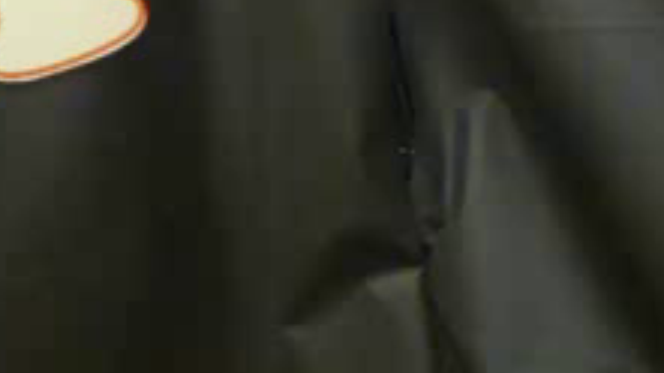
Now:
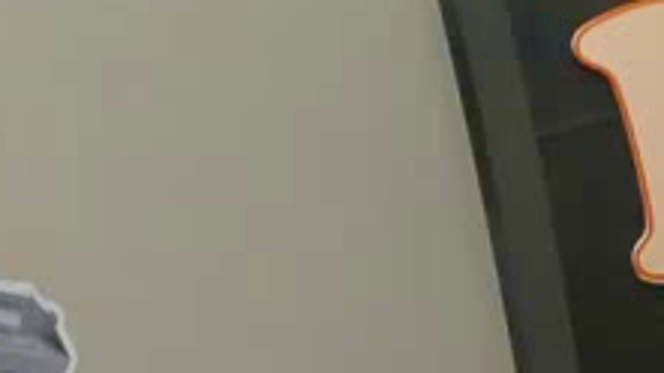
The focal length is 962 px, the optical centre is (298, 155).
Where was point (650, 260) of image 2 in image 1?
out of view
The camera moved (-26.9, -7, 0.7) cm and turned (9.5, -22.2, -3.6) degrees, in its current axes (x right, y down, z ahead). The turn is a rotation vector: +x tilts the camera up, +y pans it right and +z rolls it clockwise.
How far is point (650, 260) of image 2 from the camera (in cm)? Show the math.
Same point in image 1: out of view, so can't triangulate
Estimated depth ≈ 86.3 cm
